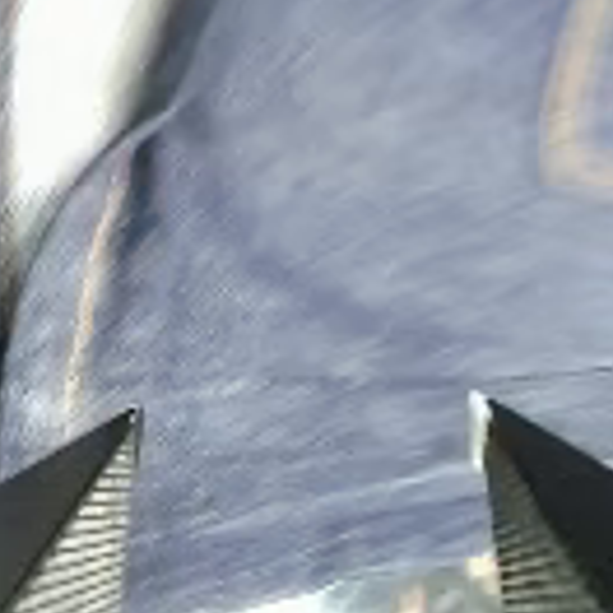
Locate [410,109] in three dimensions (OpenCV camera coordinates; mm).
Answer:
(25, -47, 264)

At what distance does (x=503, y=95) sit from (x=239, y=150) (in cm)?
7.4

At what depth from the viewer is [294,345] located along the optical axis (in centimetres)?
26.5

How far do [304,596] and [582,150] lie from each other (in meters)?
0.136

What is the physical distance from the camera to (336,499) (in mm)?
281

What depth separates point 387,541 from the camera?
0.954ft

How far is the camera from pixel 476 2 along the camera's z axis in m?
0.266

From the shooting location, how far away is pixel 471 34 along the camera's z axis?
267 mm

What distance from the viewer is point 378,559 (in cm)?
29.0

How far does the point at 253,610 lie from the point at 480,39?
0.149 metres

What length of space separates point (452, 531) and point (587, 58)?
129 millimetres

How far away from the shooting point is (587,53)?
0.288 metres

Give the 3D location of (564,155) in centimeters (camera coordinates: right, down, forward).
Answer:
(6.7, -3.9, 29.2)

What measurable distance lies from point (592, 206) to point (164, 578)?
0.485ft

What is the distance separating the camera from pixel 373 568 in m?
0.290

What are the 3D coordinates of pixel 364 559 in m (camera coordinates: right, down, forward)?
(0.015, 0.065, 0.288)

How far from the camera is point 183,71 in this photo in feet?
0.761
